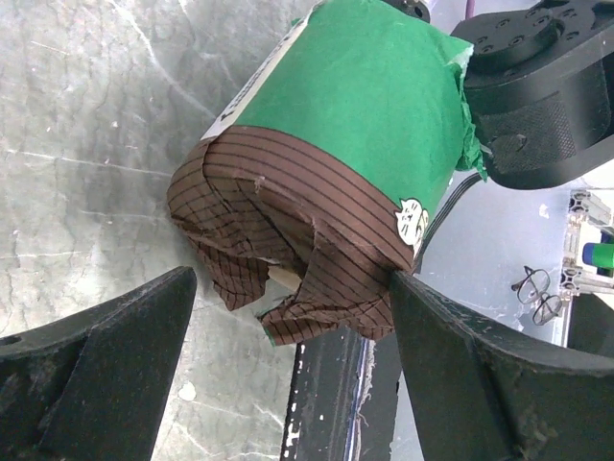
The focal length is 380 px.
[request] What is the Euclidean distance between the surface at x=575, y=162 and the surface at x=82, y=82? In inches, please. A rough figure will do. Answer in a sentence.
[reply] The 3D distance between the surface at x=575, y=162 and the surface at x=82, y=82 comes to 9 in.
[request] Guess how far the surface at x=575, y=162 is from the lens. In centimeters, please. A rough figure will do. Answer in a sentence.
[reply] The camera sees the surface at x=575, y=162 at a depth of 18 cm.
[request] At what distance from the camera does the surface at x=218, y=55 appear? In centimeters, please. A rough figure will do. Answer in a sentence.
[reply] The camera is separated from the surface at x=218, y=55 by 20 cm.
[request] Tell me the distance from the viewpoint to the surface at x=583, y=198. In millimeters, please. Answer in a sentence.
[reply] Measured from the camera, the surface at x=583, y=198 is 577 mm away.
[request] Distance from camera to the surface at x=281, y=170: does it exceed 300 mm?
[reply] no
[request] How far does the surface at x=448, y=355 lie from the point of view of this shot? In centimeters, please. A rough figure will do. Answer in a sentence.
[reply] The surface at x=448, y=355 is at a depth of 10 cm.
